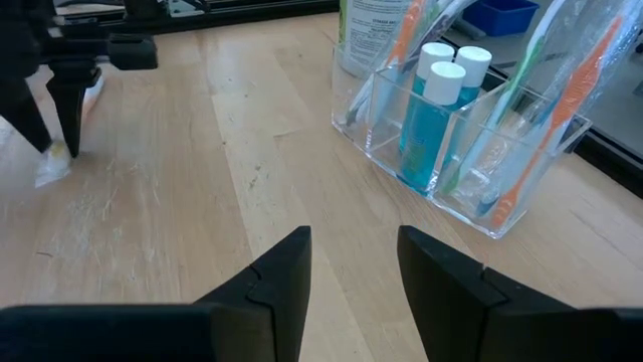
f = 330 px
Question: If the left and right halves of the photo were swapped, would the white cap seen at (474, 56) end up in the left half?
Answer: Yes.

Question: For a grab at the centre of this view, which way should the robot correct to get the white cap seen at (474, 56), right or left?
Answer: Right.

